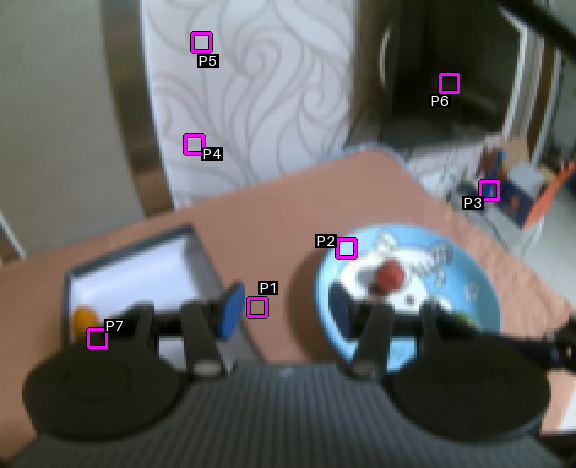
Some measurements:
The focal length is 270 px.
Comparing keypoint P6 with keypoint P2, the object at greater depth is keypoint P6.
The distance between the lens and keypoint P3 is 0.958 m.
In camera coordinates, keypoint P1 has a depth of 0.261 m.
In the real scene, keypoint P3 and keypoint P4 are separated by 1.193 m, point to point.
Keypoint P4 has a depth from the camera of 0.453 m.
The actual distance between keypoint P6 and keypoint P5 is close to 0.628 m.
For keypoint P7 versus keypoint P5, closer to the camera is keypoint P7.
